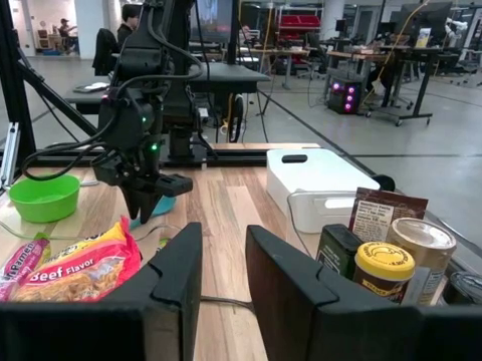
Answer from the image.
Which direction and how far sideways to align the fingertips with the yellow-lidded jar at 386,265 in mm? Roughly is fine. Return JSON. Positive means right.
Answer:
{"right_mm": 165}
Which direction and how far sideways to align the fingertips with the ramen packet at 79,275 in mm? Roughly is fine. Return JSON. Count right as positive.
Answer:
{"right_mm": -105}
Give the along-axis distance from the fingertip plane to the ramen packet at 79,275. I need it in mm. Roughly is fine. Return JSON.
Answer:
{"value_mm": 128}
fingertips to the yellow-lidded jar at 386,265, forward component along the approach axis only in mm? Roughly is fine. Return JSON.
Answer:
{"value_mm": 157}
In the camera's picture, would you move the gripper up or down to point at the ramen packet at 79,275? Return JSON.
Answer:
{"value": "down"}
